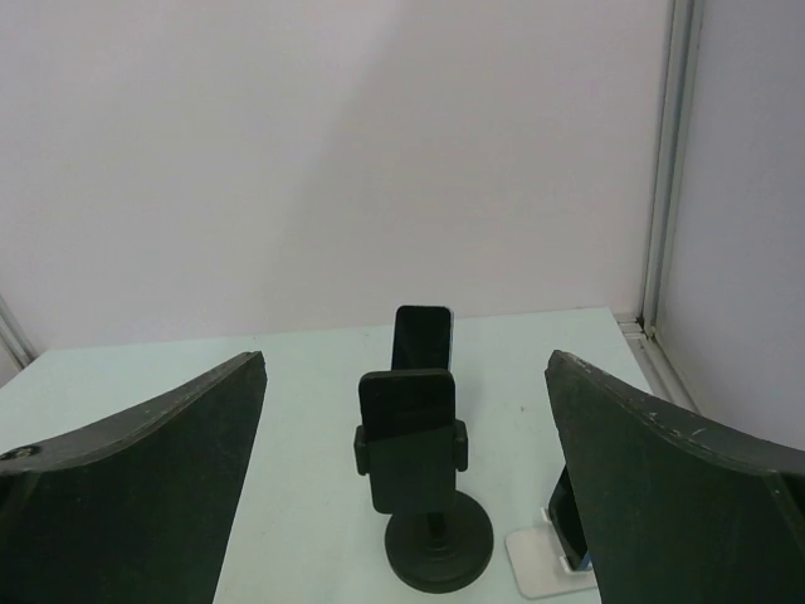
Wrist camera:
Estimate the distance between the fingertips and the phone stand at pixel (411, 446). Measure in mm. Roughly is fine. Don't use digits.
two hundred fifty-five millimetres

